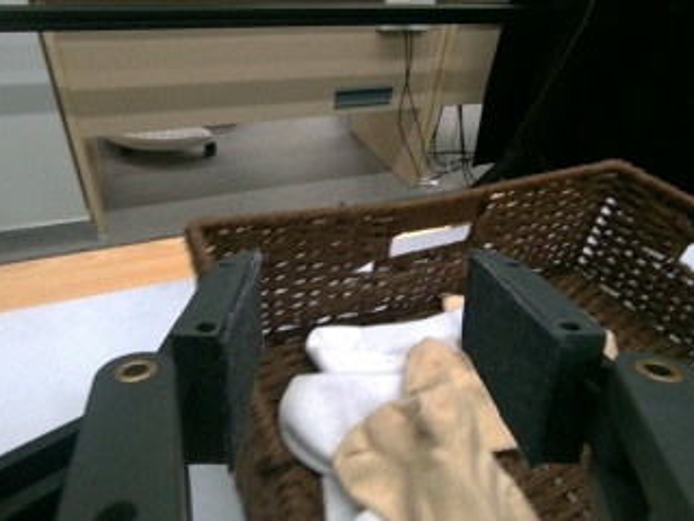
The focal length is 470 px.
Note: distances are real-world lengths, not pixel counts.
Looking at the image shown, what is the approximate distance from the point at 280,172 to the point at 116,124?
72.0 cm

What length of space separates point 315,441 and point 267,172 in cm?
173.6

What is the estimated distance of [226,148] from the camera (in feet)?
6.757

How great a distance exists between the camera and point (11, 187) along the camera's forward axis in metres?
1.300

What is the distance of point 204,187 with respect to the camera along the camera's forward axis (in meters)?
1.794

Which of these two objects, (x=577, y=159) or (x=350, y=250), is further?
(x=577, y=159)

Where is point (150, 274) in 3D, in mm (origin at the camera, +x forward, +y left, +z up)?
(455, 196, -14)

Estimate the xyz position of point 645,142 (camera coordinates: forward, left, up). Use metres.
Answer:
(1.460, -0.886, 0.353)

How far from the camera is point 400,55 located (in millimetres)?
1614

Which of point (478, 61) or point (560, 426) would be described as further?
point (478, 61)

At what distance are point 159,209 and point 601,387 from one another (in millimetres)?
1741

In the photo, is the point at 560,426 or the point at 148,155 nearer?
the point at 560,426

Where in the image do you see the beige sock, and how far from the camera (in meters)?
(419, 446), 0.275 meters

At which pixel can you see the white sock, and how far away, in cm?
(343,391), 31.9 cm

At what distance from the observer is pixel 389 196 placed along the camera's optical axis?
1882mm

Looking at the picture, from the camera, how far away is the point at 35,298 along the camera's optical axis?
0.409 meters

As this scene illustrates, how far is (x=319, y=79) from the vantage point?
1.544 m

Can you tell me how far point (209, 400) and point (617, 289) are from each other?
18.60 inches

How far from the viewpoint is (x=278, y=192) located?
1.819 metres
